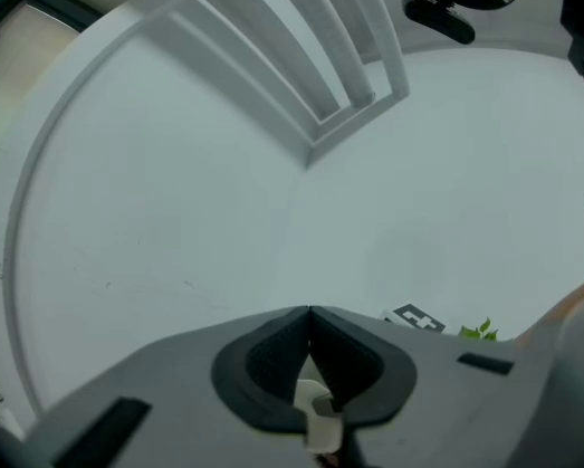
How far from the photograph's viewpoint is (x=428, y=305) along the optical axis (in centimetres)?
38.1

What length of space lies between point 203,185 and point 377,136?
68.3 centimetres

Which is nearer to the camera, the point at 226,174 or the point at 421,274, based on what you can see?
the point at 421,274

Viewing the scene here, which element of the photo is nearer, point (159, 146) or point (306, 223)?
point (159, 146)

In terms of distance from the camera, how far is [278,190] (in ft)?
2.28

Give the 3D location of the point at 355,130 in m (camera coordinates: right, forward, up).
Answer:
(0.287, 0.665, 0.479)

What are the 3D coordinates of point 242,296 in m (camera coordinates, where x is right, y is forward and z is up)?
(-0.192, 0.632, -0.243)

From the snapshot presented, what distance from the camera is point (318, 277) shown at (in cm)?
62.7

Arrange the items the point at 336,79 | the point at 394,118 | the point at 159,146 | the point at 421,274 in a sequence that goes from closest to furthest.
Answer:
the point at 159,146, the point at 421,274, the point at 394,118, the point at 336,79

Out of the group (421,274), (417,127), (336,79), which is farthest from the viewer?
(336,79)

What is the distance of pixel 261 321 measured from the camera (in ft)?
0.29

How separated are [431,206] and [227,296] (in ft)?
2.48

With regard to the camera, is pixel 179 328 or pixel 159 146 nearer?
pixel 159 146

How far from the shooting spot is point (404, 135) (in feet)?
1.70

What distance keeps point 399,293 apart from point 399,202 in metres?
0.30

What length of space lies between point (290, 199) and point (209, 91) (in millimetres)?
522

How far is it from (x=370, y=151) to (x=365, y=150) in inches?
0.85

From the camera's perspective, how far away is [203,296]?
511 millimetres

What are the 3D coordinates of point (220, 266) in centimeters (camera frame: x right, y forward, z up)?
(-24.0, 54.7, -10.9)

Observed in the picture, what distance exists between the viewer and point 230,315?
0.60m

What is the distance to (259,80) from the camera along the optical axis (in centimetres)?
50.7

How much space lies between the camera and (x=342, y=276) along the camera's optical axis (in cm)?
57.0

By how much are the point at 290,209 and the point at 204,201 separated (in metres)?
0.39
